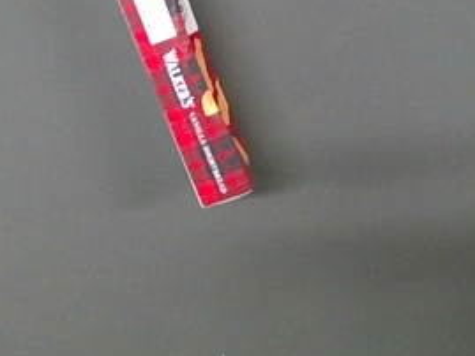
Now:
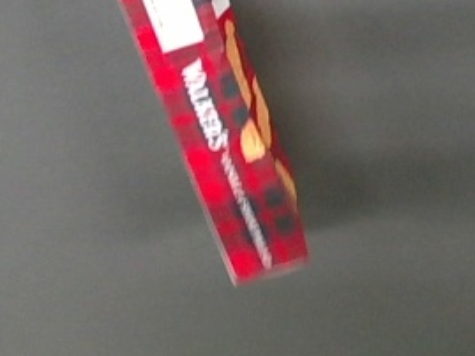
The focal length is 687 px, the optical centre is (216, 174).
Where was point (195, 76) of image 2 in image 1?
[171, 59]
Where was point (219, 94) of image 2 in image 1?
[187, 71]
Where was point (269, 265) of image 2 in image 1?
[224, 192]
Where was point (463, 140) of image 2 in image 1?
[366, 123]
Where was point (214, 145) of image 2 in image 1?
[185, 104]
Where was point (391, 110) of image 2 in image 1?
[313, 102]
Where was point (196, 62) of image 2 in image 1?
[172, 50]
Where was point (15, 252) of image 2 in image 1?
[43, 220]
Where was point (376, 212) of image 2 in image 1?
[310, 180]
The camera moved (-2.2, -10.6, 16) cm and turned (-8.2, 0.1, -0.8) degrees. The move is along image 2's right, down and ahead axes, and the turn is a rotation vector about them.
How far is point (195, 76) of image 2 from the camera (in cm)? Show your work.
In image 1: (171, 59)
Lens distortion: small
Corrected for the turn = (171, 59) rotated by (8.2, -0.1, 0.8) degrees = (171, -46)
Disparity in y = -46 − 76 = -122 px
Pixels from centre = -46 − 174 = -220 px
Depth = (focal length × move down − pixels from centre × move ahead) ÷ disparity = (687 × (-10.6) − (-220) × 16) ÷ (-122) = (-7282.2 − (-3520)) ÷ (-122) = -3762.2 ÷ (-122) = 30.8 cm
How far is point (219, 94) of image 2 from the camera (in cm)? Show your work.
In image 1: (187, 71)
Lens distortion: small
Corrected for the turn = (187, 71) rotated by (8.2, -0.1, 0.8) degrees = (187, -33)
Disparity in y = -33 − 94 = -127 px
Pixels from centre = -33 − 174 = -207 px
Depth = (focal length × move down − pixels from centre × move ahead) ÷ disparity = (687 × (-10.6) − (-207) × 16) ÷ (-127) = (-7282.2 − (-3312)) ÷ (-127) = -3970.2 ÷ (-127) = 31.3 cm
